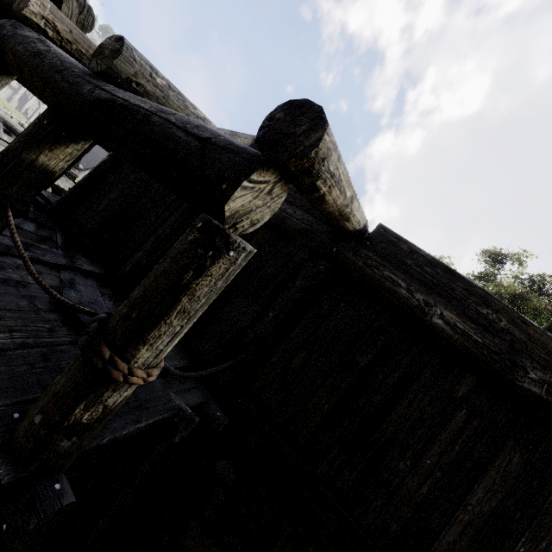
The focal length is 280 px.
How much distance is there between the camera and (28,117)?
4153 centimetres

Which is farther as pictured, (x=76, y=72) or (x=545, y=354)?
(x=545, y=354)

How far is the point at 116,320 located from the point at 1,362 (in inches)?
46.4

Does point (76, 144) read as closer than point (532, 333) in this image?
Yes

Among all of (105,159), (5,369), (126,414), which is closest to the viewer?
(5,369)

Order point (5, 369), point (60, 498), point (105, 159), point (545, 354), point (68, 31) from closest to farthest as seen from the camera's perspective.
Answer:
1. point (60, 498)
2. point (5, 369)
3. point (545, 354)
4. point (68, 31)
5. point (105, 159)

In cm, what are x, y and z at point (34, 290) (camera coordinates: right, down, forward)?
(-259, 15, 296)

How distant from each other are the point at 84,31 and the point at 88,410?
202 inches

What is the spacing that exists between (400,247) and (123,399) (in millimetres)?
3321

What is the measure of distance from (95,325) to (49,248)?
10.9 ft

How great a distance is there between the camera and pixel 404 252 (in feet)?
11.5

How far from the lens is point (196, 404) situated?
10.3 ft

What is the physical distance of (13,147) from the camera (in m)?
2.49

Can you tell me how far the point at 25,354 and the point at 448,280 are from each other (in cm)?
425

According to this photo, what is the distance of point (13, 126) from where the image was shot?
43.4 ft

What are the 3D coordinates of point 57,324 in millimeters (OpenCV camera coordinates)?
(-2144, 478, 2707)

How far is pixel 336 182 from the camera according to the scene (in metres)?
2.06

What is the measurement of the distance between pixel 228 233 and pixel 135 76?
2265 mm

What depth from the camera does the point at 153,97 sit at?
2.93m

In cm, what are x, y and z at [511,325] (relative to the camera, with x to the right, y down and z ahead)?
(260, 55, 304)

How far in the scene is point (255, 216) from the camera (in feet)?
6.39

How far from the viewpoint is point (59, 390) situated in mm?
1595

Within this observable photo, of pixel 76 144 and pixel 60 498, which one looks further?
pixel 76 144
